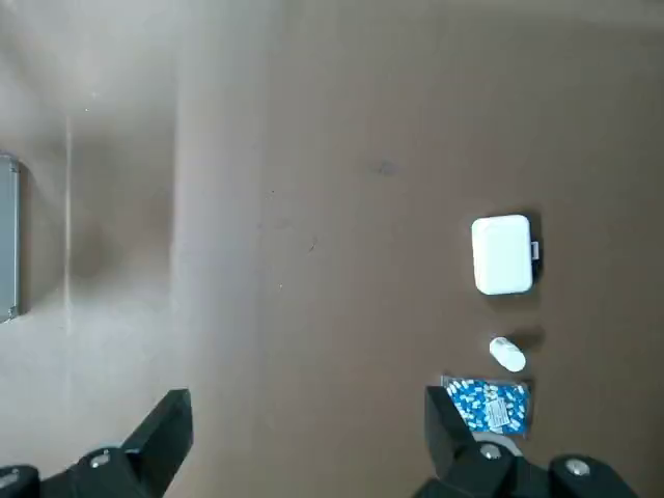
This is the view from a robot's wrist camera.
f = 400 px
Q1. Estimate the true distance between the blue pill packet at pixel (488, 405) and the white box at pixel (502, 255).
A1. 23.1cm

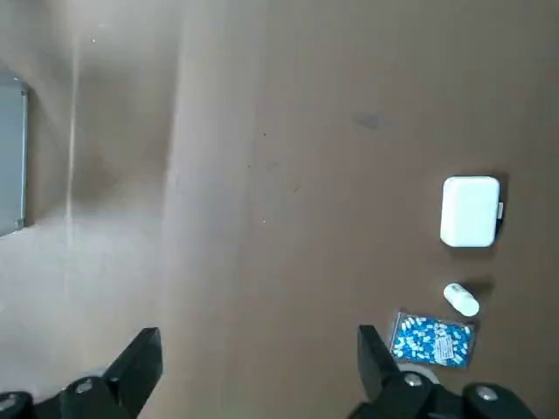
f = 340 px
Q2. Estimate the true distance between pixel (76, 357) and the white label at pixel (443, 348).
A2. 66.4cm

